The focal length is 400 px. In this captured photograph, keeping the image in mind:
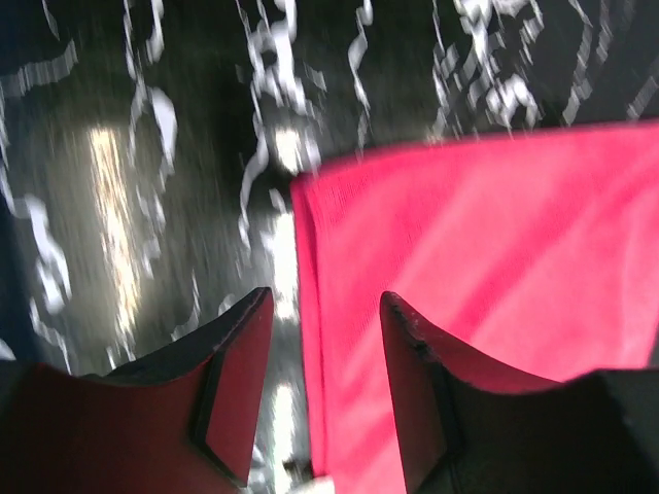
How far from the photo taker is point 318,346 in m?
0.245

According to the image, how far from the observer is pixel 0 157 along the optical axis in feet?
0.543

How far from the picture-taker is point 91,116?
0.169 meters

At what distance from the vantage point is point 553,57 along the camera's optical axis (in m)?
0.217

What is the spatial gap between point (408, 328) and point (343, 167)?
122mm

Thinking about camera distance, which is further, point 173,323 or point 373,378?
point 373,378

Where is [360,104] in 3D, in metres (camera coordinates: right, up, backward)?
(0.015, 0.073, -0.199)

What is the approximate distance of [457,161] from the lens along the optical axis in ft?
0.731

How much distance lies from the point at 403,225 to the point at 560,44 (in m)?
0.130

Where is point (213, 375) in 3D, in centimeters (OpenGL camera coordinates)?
(-2.3, -2.5, -7.9)

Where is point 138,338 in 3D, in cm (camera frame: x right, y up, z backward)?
(-10.3, -4.7, -21.3)

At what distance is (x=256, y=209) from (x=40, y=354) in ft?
0.434

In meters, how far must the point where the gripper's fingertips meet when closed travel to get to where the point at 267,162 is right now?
0.084

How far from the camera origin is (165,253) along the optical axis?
0.200m

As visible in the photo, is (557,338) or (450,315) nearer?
(450,315)

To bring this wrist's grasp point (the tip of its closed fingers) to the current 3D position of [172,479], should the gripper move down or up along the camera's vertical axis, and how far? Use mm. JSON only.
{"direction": "down", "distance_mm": 19}

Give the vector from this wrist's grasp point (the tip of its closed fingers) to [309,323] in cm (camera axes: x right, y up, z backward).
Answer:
(-1.1, -2.4, -8.7)

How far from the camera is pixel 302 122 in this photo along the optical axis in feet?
0.637

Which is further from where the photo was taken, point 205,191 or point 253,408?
point 205,191

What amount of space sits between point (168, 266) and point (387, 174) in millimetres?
123

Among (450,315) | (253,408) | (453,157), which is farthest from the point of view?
(450,315)

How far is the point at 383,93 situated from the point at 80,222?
0.157 m

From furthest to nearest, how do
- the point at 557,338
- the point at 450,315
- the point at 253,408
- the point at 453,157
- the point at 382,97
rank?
the point at 557,338 → the point at 450,315 → the point at 453,157 → the point at 382,97 → the point at 253,408

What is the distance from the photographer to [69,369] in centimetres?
20.9

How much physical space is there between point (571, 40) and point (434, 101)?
0.087m

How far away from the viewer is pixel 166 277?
0.205m

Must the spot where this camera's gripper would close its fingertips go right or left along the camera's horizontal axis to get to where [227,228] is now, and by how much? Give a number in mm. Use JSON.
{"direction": "left", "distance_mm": 51}
